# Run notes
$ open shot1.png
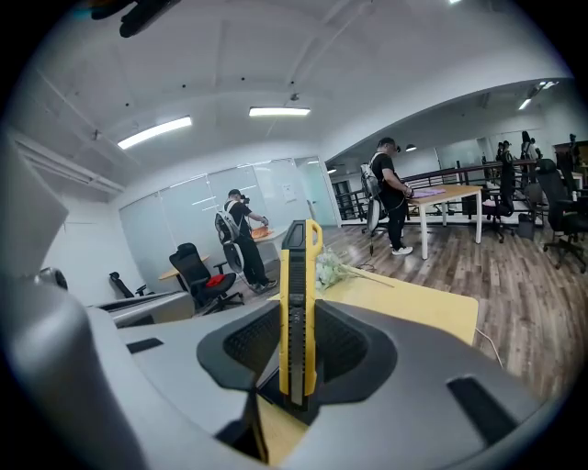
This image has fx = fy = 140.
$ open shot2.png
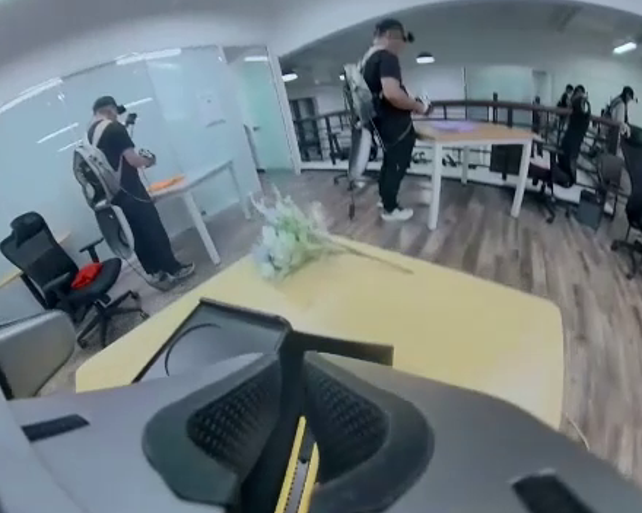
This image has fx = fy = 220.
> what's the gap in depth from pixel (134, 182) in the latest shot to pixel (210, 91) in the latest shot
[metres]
1.12 m.
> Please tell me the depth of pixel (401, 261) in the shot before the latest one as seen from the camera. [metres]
1.47 m.
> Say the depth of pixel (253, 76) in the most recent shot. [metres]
2.98 m.
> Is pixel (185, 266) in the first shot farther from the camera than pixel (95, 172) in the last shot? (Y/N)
Y.
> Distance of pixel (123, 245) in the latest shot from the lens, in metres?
1.20 m.
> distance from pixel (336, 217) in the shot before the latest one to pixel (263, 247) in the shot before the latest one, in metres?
2.39 m.
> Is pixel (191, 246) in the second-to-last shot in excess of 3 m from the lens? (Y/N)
N.
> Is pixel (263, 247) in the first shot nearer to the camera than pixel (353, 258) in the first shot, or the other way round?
Pixel (353, 258) in the first shot.
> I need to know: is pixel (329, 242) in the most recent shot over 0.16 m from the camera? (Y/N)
Y.
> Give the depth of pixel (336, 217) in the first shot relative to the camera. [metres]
4.14 m.
